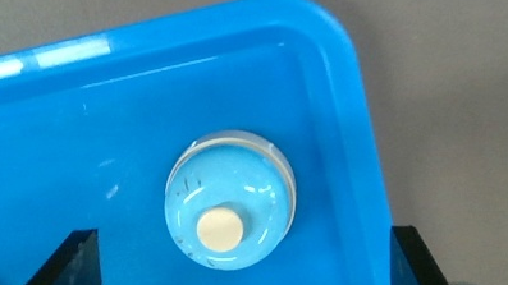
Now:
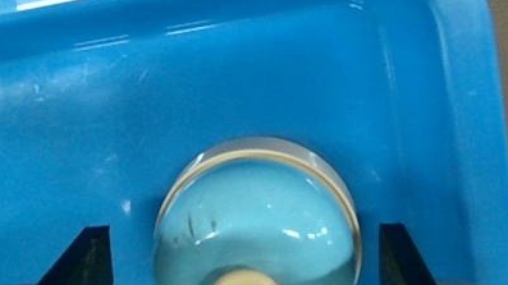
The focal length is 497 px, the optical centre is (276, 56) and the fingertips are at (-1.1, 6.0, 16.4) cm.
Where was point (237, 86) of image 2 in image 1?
[213, 98]
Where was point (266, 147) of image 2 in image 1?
[233, 136]
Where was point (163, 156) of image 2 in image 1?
[169, 144]
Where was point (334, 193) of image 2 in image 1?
[276, 164]
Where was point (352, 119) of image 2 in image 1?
[284, 112]
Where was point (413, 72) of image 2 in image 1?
[317, 85]
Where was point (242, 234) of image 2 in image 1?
[218, 188]
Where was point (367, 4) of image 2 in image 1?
[288, 45]
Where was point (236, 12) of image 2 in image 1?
[208, 53]
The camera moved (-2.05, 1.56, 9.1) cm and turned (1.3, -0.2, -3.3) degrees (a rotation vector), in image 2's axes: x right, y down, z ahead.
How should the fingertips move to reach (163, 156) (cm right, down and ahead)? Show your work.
Same point in image 1: (169, 144)
Lens distortion: small
Without the rotation = (169, 144) rotated by (-1.3, 0.2, 3.3) degrees = (165, 149)
Disparity in y = 149 - 156 = -7 px, too small to triangulate
Depth: about 16.5 cm
Right of the camera = (x - centre x) * depth / focal length = (163 - 276) * 16.5 / 497 = -3.8 cm
Down from the camera = (y - centre y) * depth / focal length = (156 - 56) * 16.5 / 497 = 3.3 cm
From the fingertips = (right, down, depth) - fingertips = (-3.8, 3.3, 16.5) - (-1.1, 6.0, 16.4) = (-2.7, -2.7, 0.1) cm
If I closed now, would that point be between the fingertips? no
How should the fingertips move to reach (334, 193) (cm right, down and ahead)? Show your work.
Same point in image 1: (276, 164)
Lens distortion: small
Without the rotation = (276, 164) rotated by (-1.3, 0.2, 3.3) degrees = (271, 176)
Disparity in x = 271 - 334 = -63 px
Pixels from centre = 271 - 276 = -5 px
Depth = (focal length * move right - pixels from centre * move ahead) / disparity = (497 * (-2.05) - (-5) * 9.1) / (-63) = (-1018.85 - (-45.5)) / (-63) = -973.35 / (-63) = 15.5 cm
Right of the camera = (x - centre x) * depth / focal length = (334 - 276) * 15.5 / 497 = 1.8 cm
Down from the camera = (y - centre y) * depth / focal length = (193 - 56) * 15.5 / 497 = 4.3 cm
From the fingertips = (right, down, depth) - fingertips = (1.8, 4.3, 15.5) - (-1.1, 6.0, 16.4) = (2.9, -1.7, -0.9) cm
If I closed now, would that point be between the fingertips? maybe
